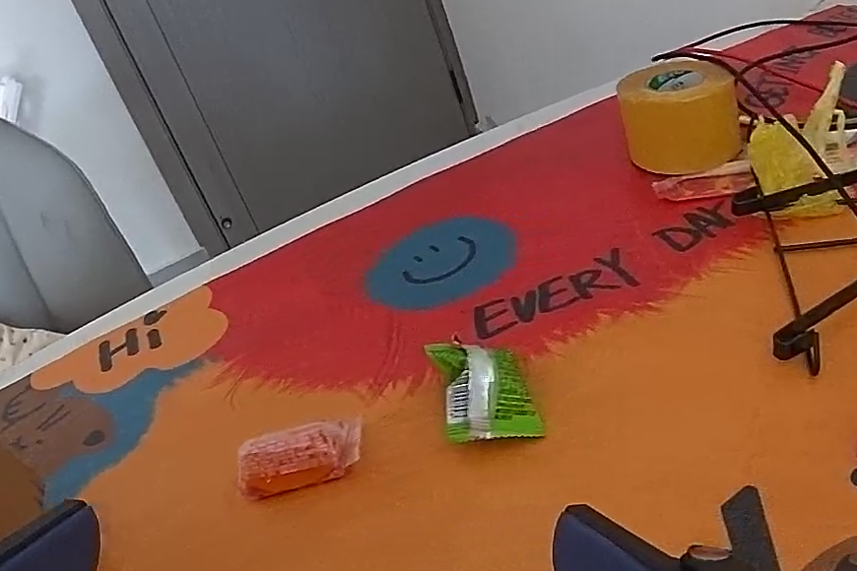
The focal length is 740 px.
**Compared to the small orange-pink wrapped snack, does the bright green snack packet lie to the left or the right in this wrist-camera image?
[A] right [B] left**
A

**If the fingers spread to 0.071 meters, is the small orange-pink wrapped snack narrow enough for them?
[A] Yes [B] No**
A

